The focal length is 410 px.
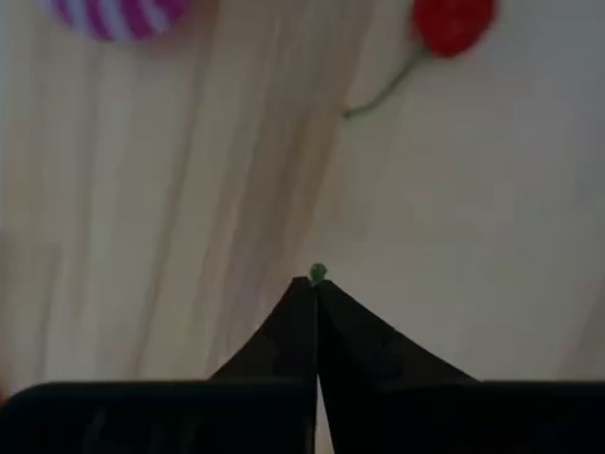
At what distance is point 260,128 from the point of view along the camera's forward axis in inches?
5.68

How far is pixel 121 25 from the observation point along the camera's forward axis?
112 millimetres

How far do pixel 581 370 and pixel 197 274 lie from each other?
158mm

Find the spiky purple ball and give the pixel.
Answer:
(127, 15)

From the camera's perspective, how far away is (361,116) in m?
0.14

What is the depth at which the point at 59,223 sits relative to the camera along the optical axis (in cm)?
15.0

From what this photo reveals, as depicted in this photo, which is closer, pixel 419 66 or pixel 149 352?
pixel 419 66

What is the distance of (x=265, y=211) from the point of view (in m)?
0.15

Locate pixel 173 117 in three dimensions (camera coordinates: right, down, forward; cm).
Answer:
(-4.6, -3.9, 14.3)

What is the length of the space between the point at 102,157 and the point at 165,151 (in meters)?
0.02

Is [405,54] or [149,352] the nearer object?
[405,54]

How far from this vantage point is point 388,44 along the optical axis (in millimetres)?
139

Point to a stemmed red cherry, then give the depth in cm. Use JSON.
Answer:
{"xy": [453, 23], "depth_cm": 13.3}

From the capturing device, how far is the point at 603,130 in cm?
14.8

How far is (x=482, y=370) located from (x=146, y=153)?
0.16 meters

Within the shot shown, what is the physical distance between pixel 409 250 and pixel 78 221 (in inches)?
4.95

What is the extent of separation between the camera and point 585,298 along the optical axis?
0.531 feet

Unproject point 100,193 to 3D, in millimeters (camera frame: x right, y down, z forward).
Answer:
(-76, -12, 148)
